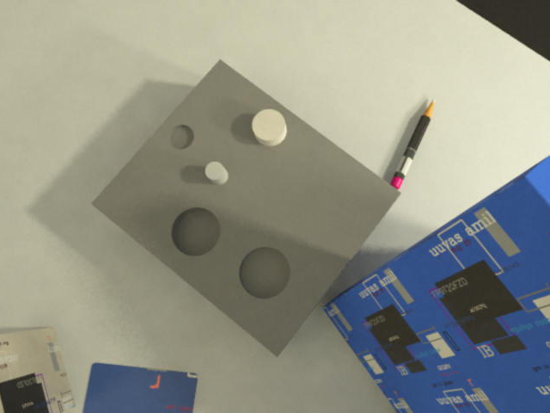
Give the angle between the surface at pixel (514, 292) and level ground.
around 63°
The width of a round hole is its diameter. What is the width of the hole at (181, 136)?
around 1.9 cm
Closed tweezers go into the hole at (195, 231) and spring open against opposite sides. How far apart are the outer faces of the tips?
around 3.6 cm
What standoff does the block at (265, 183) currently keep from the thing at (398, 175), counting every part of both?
around 1.4 cm
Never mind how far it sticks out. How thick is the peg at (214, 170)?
around 1.3 cm
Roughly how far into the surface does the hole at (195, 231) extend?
around 1.3 cm
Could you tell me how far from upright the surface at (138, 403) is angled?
around 90°
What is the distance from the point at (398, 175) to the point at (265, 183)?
around 11.8 cm
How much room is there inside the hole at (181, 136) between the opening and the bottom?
around 0.4 cm
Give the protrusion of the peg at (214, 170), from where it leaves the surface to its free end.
around 1.5 cm
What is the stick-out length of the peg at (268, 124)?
around 1.2 cm
